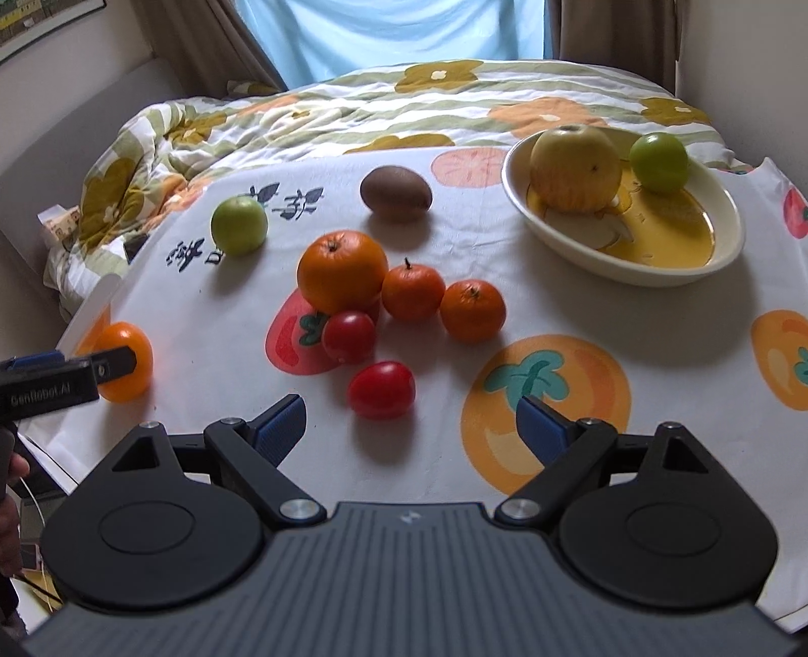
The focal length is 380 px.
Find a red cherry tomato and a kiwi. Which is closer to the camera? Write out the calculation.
Red cherry tomato: pixel (382, 389), depth ≈ 18.2 cm
Kiwi: pixel (397, 193), depth ≈ 27.9 cm
Depths: 18.2 < 27.9
Closer to the camera: red cherry tomato
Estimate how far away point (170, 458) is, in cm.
6.6
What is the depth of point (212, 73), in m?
1.354
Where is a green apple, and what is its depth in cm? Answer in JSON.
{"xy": [238, 225], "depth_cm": 28.8}
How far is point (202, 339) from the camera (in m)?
0.257
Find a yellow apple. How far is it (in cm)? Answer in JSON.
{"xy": [576, 167], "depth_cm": 22.4}
